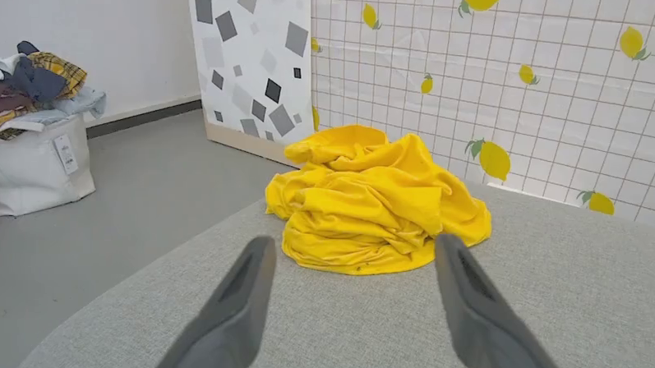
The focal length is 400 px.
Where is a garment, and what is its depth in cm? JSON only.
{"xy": [375, 200], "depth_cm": 33.9}
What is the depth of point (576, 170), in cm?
90.2
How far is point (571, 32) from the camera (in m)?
0.80
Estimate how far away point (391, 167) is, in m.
0.38
